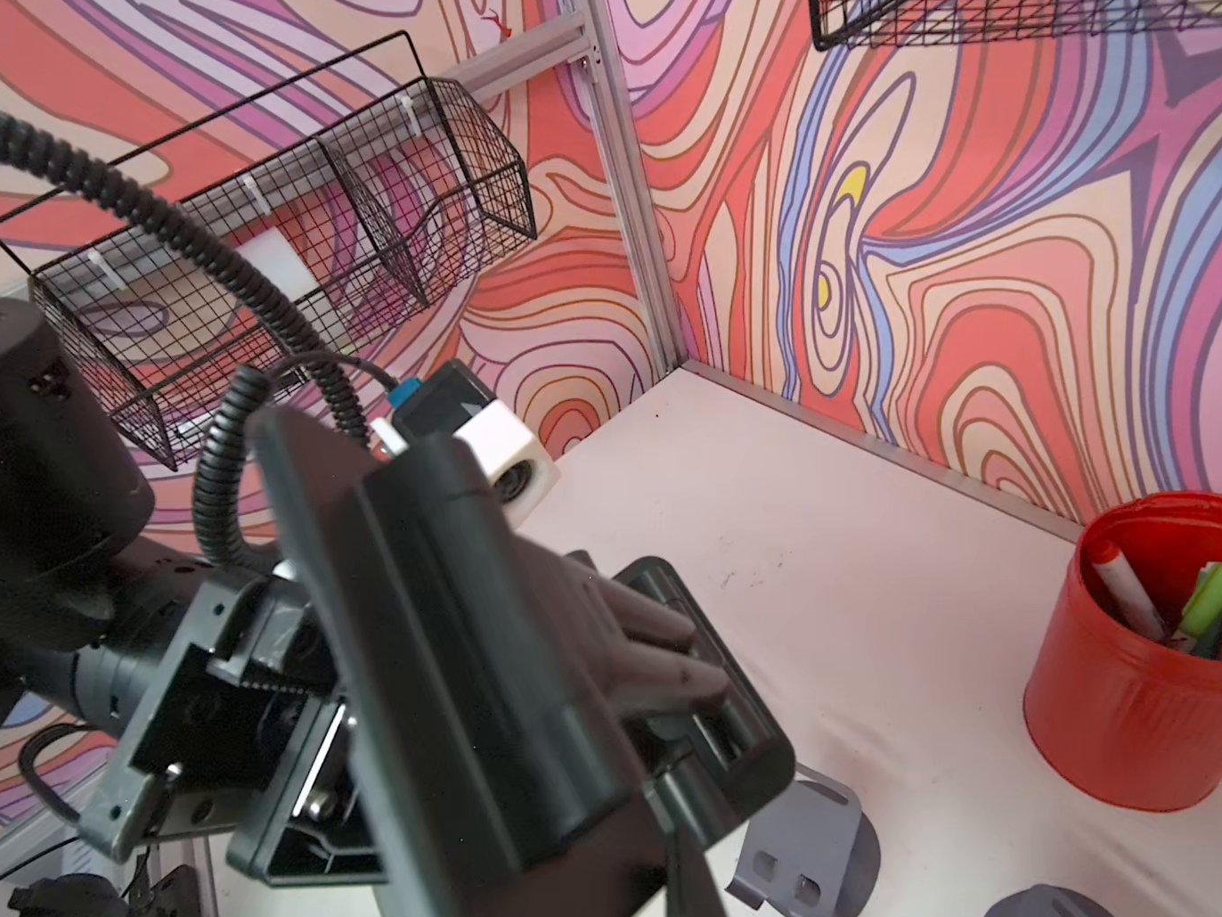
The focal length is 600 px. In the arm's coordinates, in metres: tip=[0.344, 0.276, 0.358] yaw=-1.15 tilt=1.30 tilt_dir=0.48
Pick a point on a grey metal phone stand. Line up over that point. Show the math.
Grey metal phone stand: pixel (807, 833)
Spot straight below the gripper: (648, 864)
Offset right in the picture ≈ 0.031 m
Offset up in the picture ≈ 0.112 m
Picture right, in the arm's axes = (cos(yaw), sin(yaw)) = (cos(-1.15), sin(-1.15)) = (0.408, -0.913)
Picture up, in the arm's axes = (-sin(yaw), cos(yaw)) = (0.913, 0.408)
Move = offset right × picture right + offset up × picture up = 0.031 × (0.408, -0.913) + 0.112 × (0.913, 0.408) = (0.115, 0.017) m
Target = tip + move = (0.344, 0.276) + (0.115, 0.017) = (0.459, 0.293) m
Distance to move = √(0.115² + 0.017²) = 0.116 m
Lined up to begin with (within 0.02 m)? 0.116 ≥ 0.02, so no
